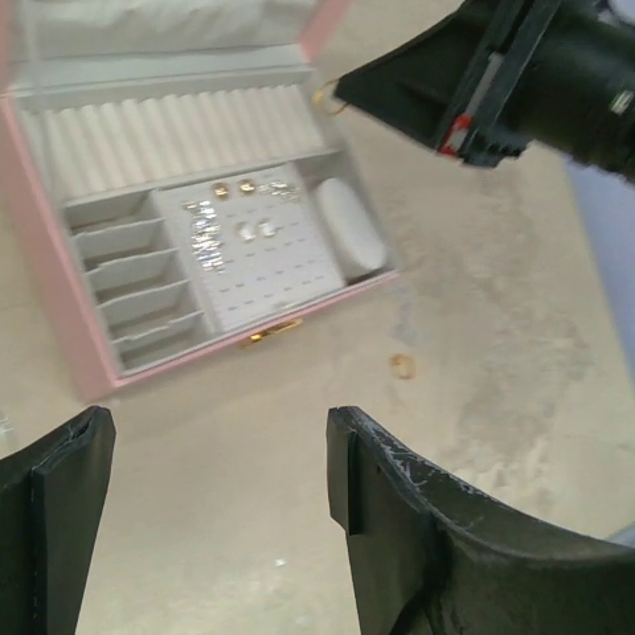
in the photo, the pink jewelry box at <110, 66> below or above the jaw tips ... above
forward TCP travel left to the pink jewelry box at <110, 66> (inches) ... 10
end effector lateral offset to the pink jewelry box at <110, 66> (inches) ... 3 to the left
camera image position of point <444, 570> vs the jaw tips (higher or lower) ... lower
